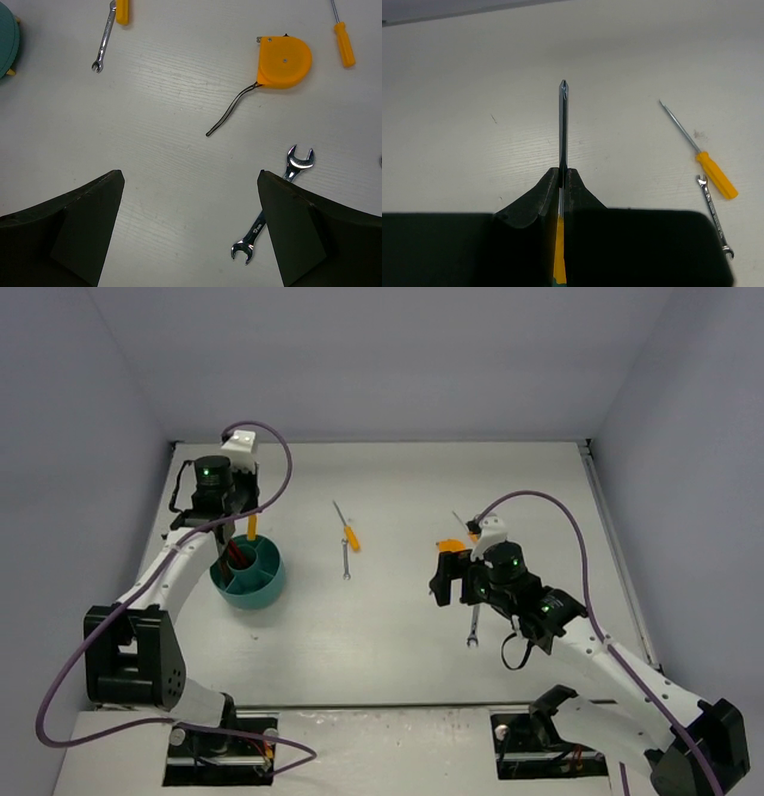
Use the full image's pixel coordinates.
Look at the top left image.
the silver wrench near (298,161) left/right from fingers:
Right 120 mm.
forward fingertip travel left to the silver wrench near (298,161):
72 mm.
